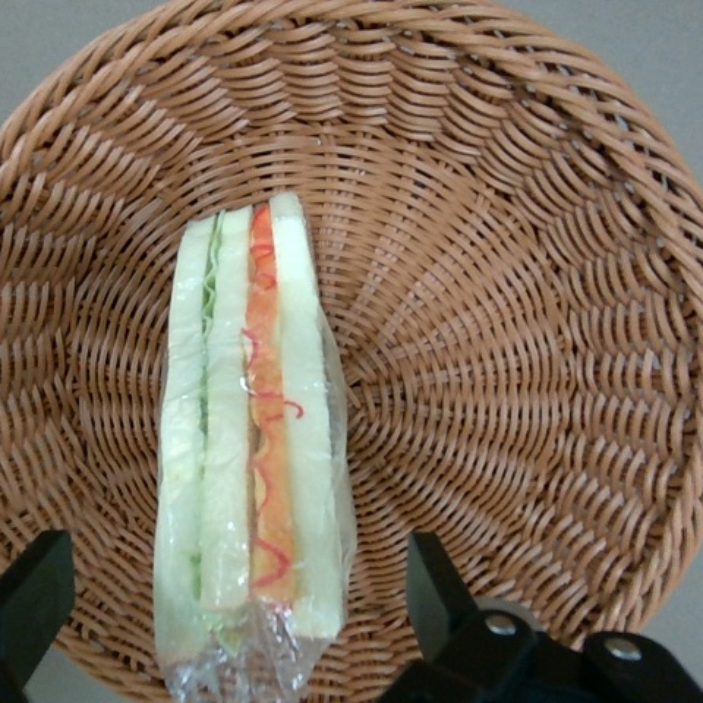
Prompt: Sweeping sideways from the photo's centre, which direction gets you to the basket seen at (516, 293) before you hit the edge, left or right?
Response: right

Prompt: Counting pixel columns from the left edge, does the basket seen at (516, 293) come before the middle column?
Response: no

